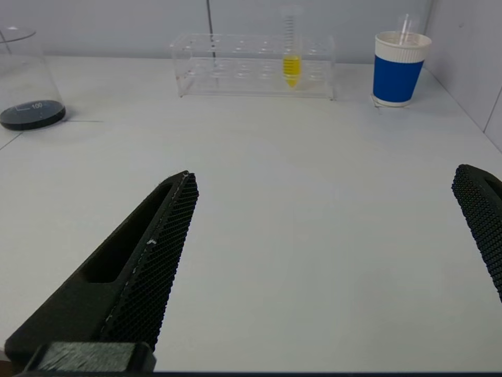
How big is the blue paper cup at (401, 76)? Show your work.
Physical size ≈ 8.9 cm
Endpoints: (400, 106), (403, 44)
Size in the image = √((403 - 400)² + (106 - 44)²) = 62 px
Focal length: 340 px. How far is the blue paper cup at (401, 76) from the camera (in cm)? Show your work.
Depth = focal length × physical size / size in the image = 340 × 8.9 / 62 = 48.8 cm
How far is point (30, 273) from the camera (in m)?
0.256
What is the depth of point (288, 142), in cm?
41.6
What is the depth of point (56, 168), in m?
0.363
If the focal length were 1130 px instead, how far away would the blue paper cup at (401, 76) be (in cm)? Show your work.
Depth = focal length × physical size / size in the image = 1130 × 8.9 / 62 = 162.2 cm
